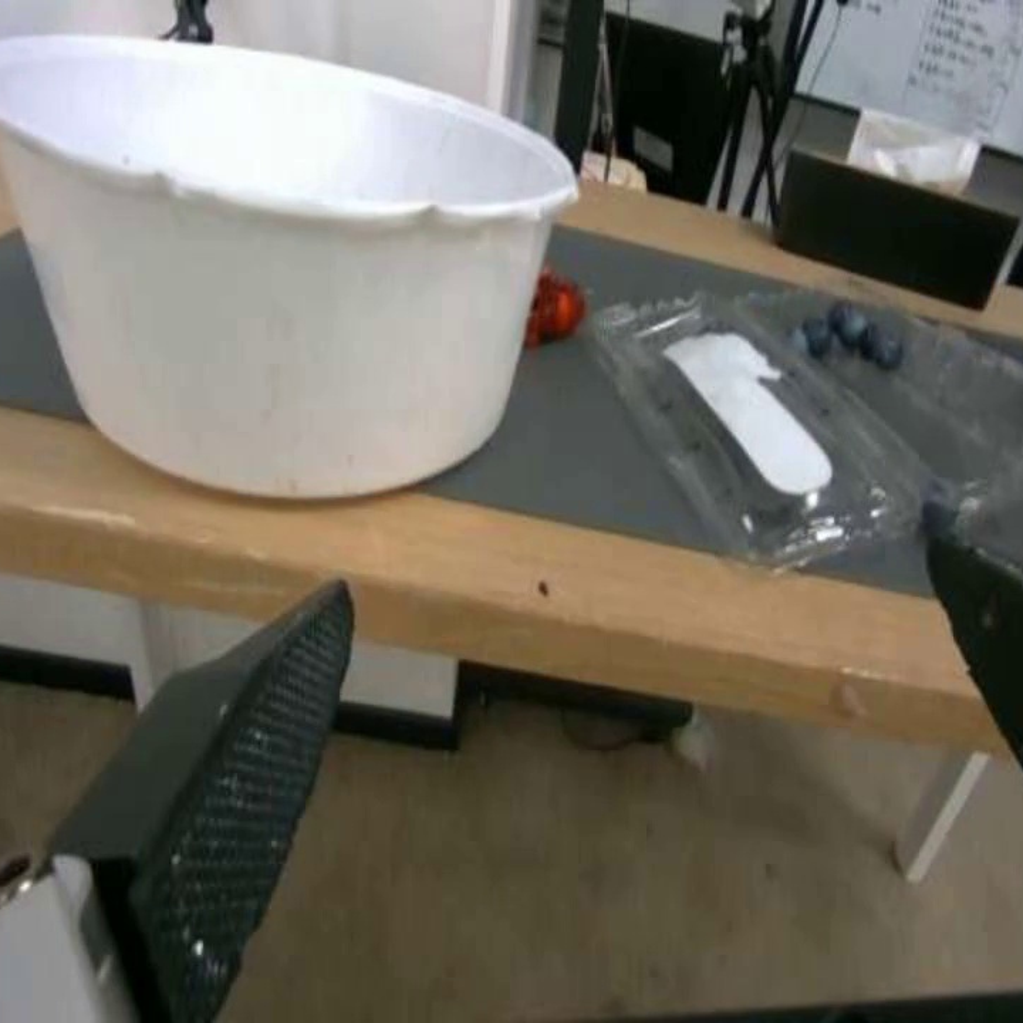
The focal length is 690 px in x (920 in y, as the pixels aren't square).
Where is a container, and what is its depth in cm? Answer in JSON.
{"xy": [287, 250], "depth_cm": 20.4}
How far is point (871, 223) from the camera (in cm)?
72.6
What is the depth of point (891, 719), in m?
0.270
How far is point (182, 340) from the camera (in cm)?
22.0
